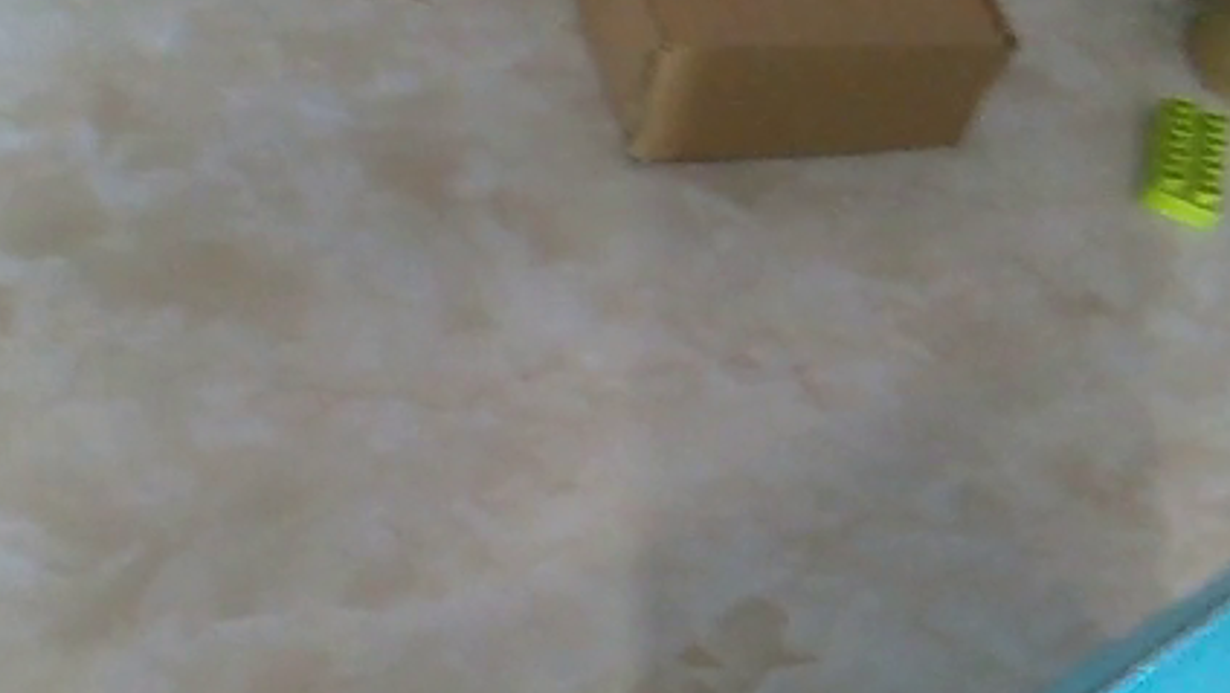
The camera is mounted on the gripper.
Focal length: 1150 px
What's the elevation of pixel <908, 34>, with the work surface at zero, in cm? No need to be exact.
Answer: 5
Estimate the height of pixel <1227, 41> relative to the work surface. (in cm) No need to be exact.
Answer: 2
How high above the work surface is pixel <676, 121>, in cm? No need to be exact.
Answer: 2
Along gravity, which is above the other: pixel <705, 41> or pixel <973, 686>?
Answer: pixel <705, 41>
